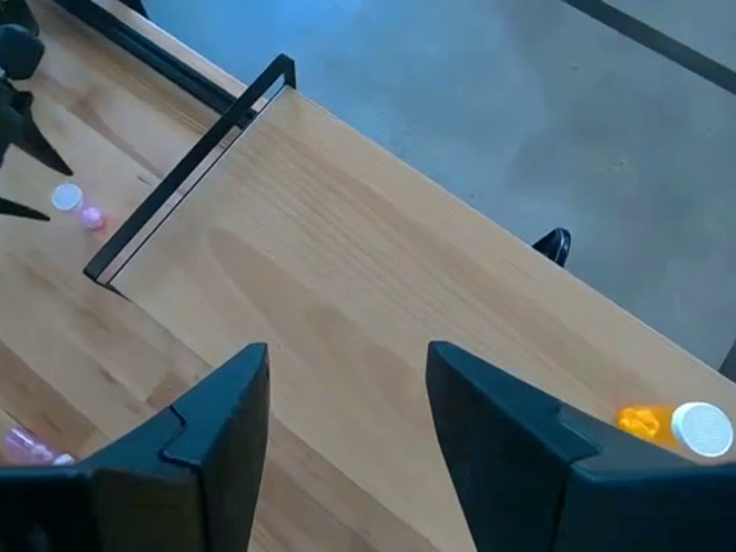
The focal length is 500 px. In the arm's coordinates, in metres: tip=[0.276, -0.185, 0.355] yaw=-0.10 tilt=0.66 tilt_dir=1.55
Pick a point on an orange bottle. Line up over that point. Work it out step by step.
Orange bottle: pixel (667, 422)
Going straight down, the gripper lands at: (346, 405)
Gap right in the image ≈ 0.175 m
Gap up in the image ≈ -0.012 m
Image right, in the arm's axes = (cos(yaw), sin(yaw)) = (cos(-0.10), sin(-0.10)) = (0.995, -0.100)
Image up, in the arm's axes = (-sin(yaw), cos(yaw)) = (0.100, 0.995)
Move = gap right × image right + gap up × image up = 0.175 × (0.995, -0.100) + (-0.012) × (0.100, 0.995) = (0.173, -0.029) m
New position = tip + move = (0.276, -0.185) + (0.173, -0.029) = (0.449, -0.214) m
Distance to move = √(0.173² + (-0.029)²) = 0.175 m
Lined up to begin with (within 0.02 m)? 0.175 ≥ 0.02, so no
